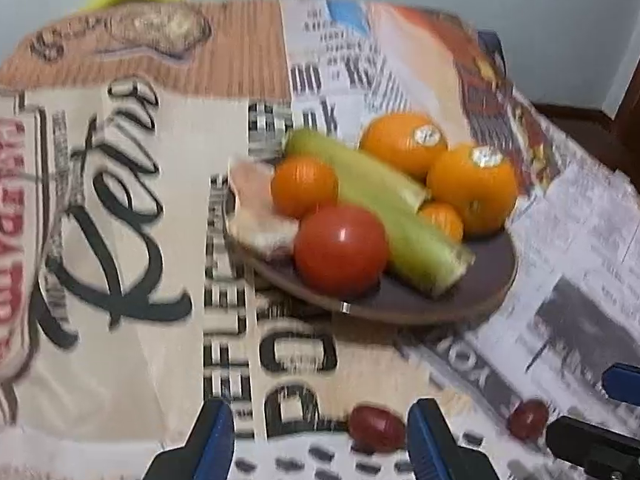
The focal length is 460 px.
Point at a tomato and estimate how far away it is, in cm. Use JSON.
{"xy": [340, 247], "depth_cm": 21.8}
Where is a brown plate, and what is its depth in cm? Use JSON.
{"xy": [479, 293], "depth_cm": 25.1}
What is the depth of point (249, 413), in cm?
20.5
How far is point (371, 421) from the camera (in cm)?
19.5
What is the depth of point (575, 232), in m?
0.325
